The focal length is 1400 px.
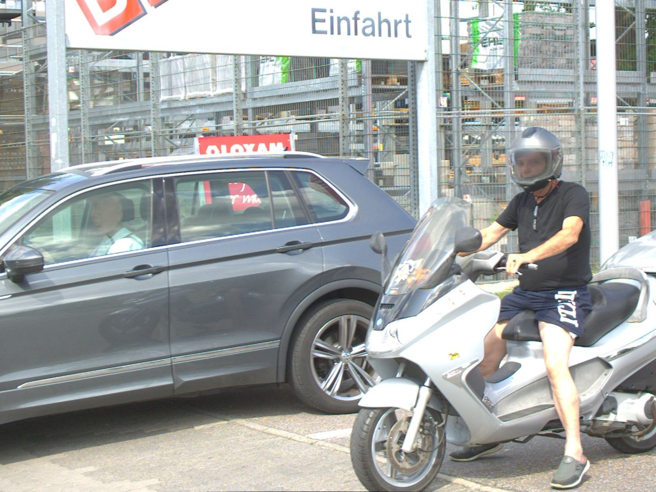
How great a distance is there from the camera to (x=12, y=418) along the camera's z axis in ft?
25.3

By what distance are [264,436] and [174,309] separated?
0.88 meters

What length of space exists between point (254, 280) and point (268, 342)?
1.23 ft

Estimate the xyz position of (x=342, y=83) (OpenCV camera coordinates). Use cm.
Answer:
(18, -198, 1716)

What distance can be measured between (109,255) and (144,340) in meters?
1.40

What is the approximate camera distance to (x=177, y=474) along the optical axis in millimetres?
7290

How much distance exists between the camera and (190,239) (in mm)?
8421

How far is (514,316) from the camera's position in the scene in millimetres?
6933

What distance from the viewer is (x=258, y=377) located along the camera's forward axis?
8284mm

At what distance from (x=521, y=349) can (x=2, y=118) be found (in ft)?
69.4

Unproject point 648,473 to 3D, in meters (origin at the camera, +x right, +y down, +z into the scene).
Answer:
(1.54, 1.09, 6.78)

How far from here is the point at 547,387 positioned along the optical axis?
22.0 ft

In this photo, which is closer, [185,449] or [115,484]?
[115,484]

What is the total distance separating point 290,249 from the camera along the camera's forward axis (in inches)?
329

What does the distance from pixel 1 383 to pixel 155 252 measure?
1165mm

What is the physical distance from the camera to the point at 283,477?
7068mm

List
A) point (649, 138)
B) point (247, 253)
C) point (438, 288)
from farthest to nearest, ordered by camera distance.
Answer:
point (649, 138)
point (247, 253)
point (438, 288)

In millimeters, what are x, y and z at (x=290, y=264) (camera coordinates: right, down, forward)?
(-225, 110, 8403)

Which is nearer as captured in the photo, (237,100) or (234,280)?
(234,280)

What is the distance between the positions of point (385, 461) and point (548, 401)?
87 centimetres

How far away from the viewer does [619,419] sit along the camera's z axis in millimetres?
6841

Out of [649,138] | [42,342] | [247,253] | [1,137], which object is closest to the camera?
[42,342]
